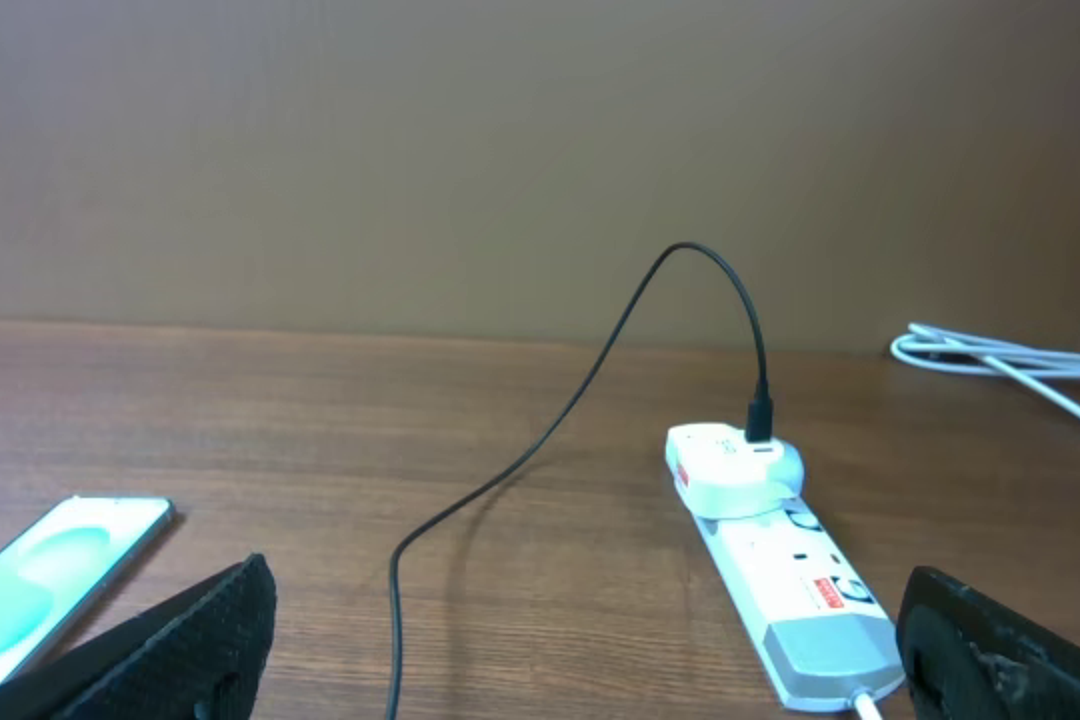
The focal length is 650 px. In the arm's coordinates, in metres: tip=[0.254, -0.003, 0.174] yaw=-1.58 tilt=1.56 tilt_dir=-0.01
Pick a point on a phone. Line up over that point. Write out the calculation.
Phone: pixel (31, 591)
Where the gripper would land: below the picture
Gap right in the picture: about -0.270 m
Gap up in the picture: about 0.167 m
Picture right, in the arm's axes = (cos(yaw), sin(yaw)) = (cos(-1.58), sin(-1.58)) = (-0.009, -1.000)
Picture up, in the arm's axes = (-sin(yaw), cos(yaw)) = (1.000, -0.009)
Move = gap right * picture right + gap up * picture up = -0.270 * (-0.009, -1.000) + 0.167 * (1.000, -0.009) = (0.169, 0.268) m
Goal = tip + move = (0.254, -0.003) + (0.169, 0.268) = (0.423, 0.265) m
Distance to move = sqrt(0.169^2 + 0.268^2) = 0.317 m
Lined up already (within 0.02 m)? 0.317 >= 0.02, so no
